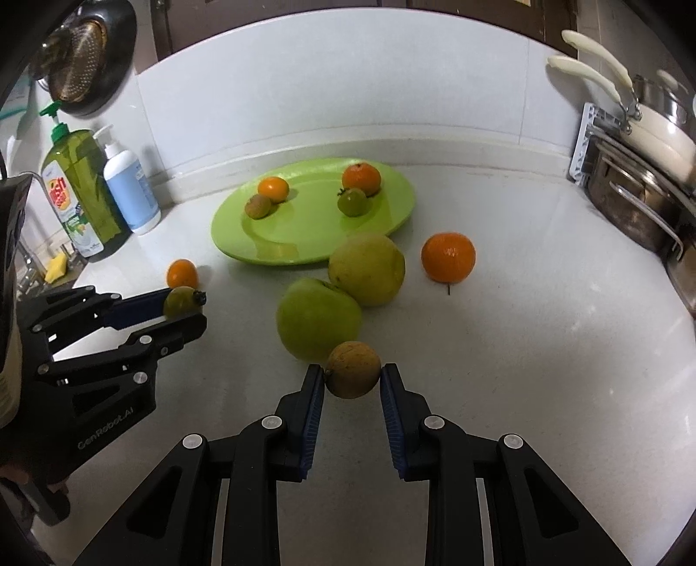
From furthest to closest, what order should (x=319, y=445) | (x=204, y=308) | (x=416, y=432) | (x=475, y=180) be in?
(x=475, y=180)
(x=204, y=308)
(x=319, y=445)
(x=416, y=432)

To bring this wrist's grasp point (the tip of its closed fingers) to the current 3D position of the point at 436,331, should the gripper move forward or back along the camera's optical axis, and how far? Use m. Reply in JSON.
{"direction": "forward", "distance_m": 0.044}

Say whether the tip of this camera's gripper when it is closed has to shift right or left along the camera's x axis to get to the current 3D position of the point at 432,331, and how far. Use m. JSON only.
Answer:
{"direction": "right", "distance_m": 0.052}

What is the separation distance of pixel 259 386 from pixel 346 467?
2.88 inches

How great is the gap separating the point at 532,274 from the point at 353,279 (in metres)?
0.17

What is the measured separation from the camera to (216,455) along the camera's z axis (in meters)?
0.06

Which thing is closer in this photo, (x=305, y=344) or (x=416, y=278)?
(x=305, y=344)

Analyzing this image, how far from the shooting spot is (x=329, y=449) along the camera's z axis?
0.422ft

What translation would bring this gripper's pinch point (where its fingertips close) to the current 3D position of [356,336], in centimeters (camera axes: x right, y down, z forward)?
(0.1, -1.6, 1.6)

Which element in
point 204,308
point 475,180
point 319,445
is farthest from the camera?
point 475,180

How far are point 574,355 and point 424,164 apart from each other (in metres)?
0.33

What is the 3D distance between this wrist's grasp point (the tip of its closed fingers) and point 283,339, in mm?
44

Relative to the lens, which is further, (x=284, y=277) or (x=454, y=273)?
(x=284, y=277)

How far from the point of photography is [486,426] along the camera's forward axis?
0.13 metres

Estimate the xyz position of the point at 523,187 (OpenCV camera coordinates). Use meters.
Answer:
(0.254, -0.165, 0.311)

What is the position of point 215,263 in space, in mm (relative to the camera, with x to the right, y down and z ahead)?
(-136, -36, 241)

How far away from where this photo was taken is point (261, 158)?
333 millimetres

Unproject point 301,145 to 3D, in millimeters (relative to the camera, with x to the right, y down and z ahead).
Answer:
(-71, -217, 329)

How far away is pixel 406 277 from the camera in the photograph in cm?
20.7

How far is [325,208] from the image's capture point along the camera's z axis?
274 millimetres

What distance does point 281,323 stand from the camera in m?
0.14

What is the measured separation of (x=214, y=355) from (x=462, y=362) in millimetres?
169

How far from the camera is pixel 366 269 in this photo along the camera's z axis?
16.0 centimetres

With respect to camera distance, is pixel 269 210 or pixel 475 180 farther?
pixel 475 180

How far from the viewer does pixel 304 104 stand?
290 mm

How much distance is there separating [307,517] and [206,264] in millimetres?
237

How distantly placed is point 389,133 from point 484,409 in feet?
1.17
